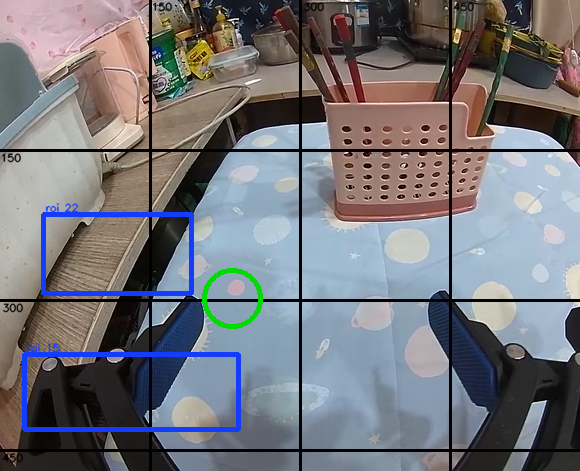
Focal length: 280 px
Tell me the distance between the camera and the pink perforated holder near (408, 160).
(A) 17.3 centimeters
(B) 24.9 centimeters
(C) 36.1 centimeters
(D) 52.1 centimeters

B

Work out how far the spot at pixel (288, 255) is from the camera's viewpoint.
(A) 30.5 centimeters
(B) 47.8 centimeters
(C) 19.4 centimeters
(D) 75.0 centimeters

A

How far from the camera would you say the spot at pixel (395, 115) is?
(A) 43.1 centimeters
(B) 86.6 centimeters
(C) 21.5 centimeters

C

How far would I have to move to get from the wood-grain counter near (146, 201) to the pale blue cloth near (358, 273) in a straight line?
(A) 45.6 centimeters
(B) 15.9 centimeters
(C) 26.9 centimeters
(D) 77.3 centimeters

C

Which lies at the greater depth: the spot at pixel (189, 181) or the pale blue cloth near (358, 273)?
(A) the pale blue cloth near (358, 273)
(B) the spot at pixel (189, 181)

B

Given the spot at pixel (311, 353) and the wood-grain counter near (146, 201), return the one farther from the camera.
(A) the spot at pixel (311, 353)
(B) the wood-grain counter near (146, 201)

B

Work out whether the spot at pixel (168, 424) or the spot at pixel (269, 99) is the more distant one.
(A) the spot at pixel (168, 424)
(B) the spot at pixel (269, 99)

B

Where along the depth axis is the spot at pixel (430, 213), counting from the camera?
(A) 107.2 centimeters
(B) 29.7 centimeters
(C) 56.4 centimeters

B

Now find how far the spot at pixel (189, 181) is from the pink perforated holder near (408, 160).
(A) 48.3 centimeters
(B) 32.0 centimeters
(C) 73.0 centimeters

A

